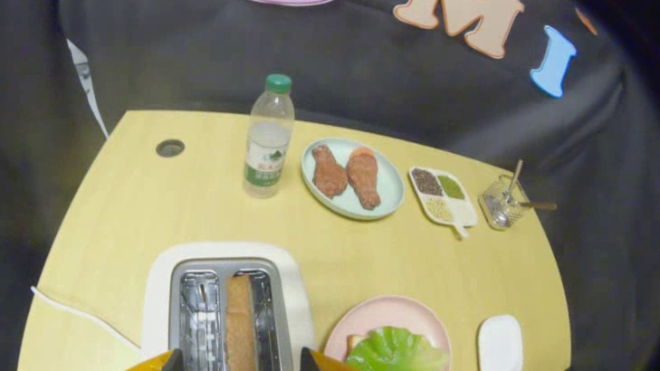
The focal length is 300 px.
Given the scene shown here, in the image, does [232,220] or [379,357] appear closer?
[379,357]

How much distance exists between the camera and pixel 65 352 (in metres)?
0.199

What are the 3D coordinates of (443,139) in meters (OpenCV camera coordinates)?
(0.363, -0.176, 0.888)

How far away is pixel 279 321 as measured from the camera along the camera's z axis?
0.188 m

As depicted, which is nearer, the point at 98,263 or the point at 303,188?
the point at 98,263

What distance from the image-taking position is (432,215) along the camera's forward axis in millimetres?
573

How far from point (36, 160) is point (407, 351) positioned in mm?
824

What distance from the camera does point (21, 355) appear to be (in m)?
0.158

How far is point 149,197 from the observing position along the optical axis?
1.374 feet

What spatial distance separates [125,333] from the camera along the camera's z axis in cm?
25.4

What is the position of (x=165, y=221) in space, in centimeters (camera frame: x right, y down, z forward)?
(-24.7, 5.6, 39.5)

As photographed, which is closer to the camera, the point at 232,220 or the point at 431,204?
the point at 232,220

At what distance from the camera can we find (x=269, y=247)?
23.5 cm

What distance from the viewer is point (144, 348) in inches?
5.32

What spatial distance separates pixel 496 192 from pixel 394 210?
12.80 inches

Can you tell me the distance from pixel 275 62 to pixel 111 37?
403mm

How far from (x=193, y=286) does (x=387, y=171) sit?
498mm

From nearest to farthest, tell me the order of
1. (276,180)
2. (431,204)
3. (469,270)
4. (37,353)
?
(37,353) → (276,180) → (469,270) → (431,204)

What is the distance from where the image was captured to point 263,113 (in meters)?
0.371

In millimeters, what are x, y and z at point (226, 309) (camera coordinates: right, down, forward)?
(-71, 101, 184)

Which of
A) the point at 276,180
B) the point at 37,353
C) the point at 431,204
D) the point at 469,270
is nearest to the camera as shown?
the point at 37,353

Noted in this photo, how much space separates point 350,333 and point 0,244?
711 mm

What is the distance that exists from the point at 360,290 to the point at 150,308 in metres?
0.315
